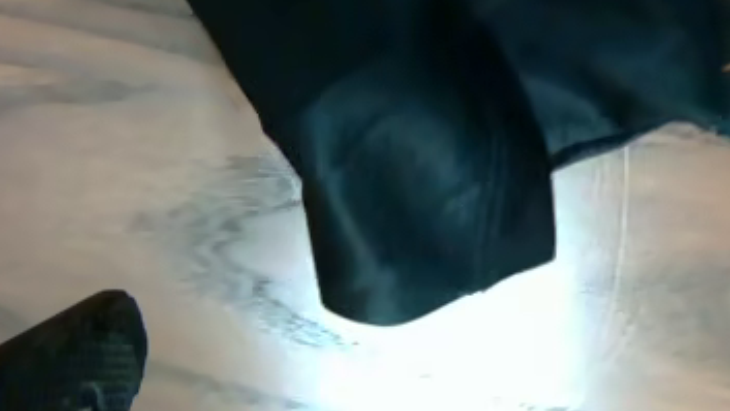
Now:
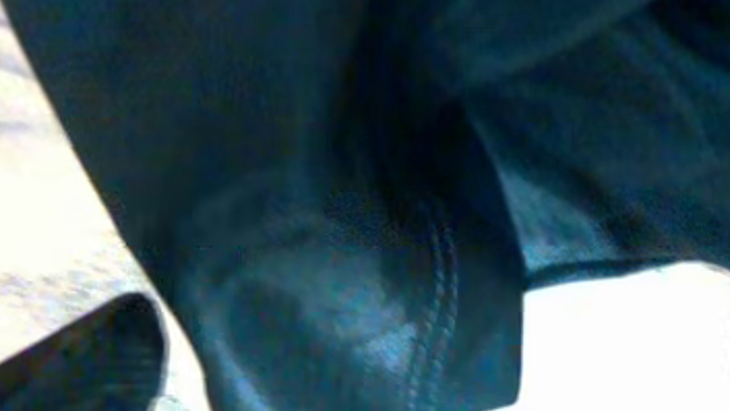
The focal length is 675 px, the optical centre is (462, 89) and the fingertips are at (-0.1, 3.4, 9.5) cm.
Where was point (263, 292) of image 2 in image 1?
[369, 161]
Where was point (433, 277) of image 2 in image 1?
[489, 147]
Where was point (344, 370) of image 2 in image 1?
[430, 228]
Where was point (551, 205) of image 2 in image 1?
[562, 99]
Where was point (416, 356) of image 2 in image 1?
[480, 213]
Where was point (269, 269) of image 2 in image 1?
[374, 141]
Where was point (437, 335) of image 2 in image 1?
[495, 194]
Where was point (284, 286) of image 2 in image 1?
[385, 155]
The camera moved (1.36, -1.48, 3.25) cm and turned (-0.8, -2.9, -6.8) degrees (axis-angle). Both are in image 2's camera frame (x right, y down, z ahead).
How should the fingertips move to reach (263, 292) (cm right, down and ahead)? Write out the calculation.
Same point in image 1: (369, 161)
Lens distortion: small
With the camera's turn undone = (369, 161) rotated by (0.8, 2.9, 6.8) degrees = (396, 142)
Parallax in y = 142 - 292 = -150 px
Pixels from centre = 142 - 89 = 53 px
Depth = (focal length · move down - pixels from centre · move ahead) / parallax = (675 · (-1.48) - 53 · 3.25) / (-150) = (-999 - 172.25) / (-150) = -1171.25 / (-150) = 7.8 cm
Right of the camera = (x - centre x) · depth / focal length = (263 - 462) · 7.8 / 675 = -2.3 cm
Down from the camera = (y - centre y) · depth / focal length = (292 - 89) · 7.8 / 675 = 2.3 cm
Offset = (right, down, depth) - fingertips = (-2.3, 2.3, 7.8) - (-0.1, 3.4, 9.5) = (-2.2, -1.1, -1.7) cm
If I closed now, would that point be between the fingertips? maybe
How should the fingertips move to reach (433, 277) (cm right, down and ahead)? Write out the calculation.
Same point in image 1: (489, 147)
Lens distortion: small
With the camera's turn undone = (489, 147) rotated by (0.8, 2.9, 6.8) degrees = (517, 143)
Parallax in y = 143 - 277 = -134 px
Pixels from centre = 143 - 89 = 54 px
Depth = (focal length · move down - pixels from centre · move ahead) / parallax = (675 · (-1.48) - 54 · 3.25) / (-134) = (-999 - 175.5) / (-134) = -1174.5 / (-134) = 8.8 cm
Right of the camera = (x - centre x) · depth / focal length = (433 - 462) · 8.8 / 675 = -0.4 cm
Down from the camera = (y - centre y) · depth / focal length = (277 - 89) · 8.8 / 675 = 2.5 cm
Offset = (right, down, depth) - fingertips = (-0.4, 2.5, 8.8) - (-0.1, 3.4, 9.5) = (-0.3, -0.9, -0.7) cm
If I closed now, would that point be between the fingertips? maybe
